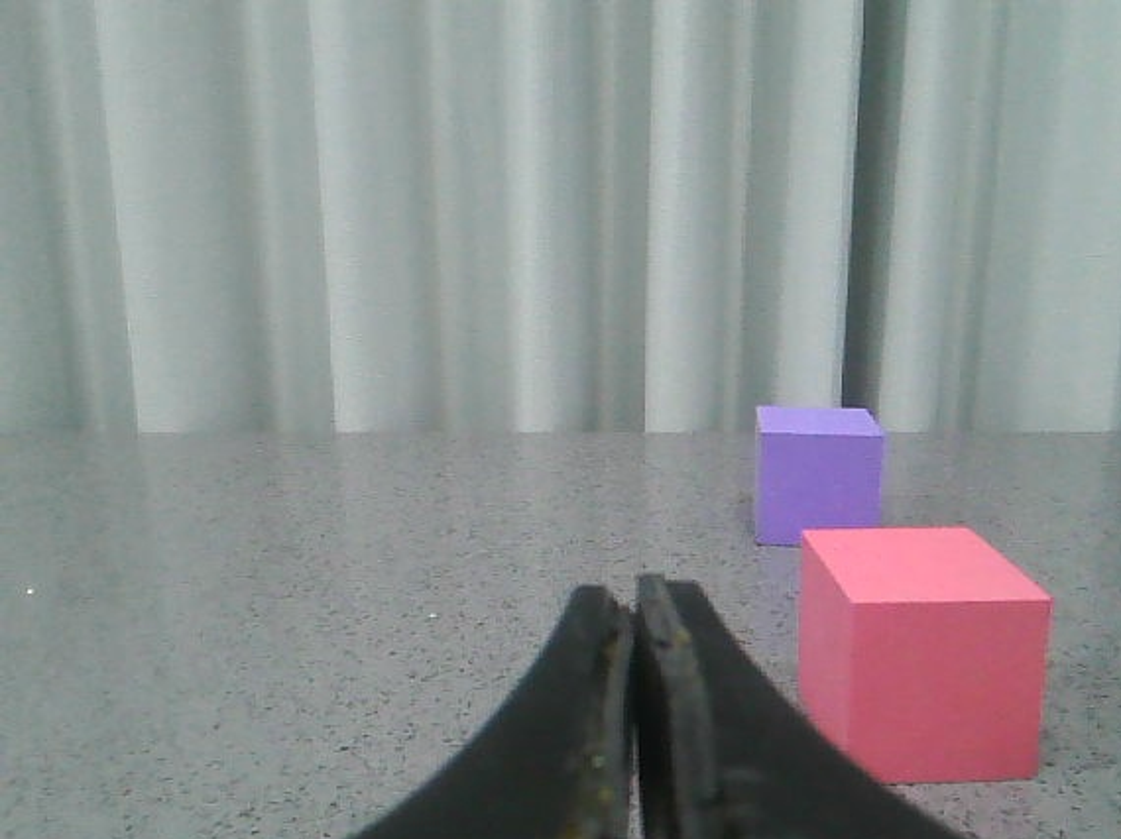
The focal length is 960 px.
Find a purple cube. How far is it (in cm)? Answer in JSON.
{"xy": [819, 456], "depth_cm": 47.8}
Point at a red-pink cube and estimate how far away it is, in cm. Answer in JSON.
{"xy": [925, 629], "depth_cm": 28.5}
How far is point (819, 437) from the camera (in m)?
0.476
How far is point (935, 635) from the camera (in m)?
0.286
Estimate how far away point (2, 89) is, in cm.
67.1
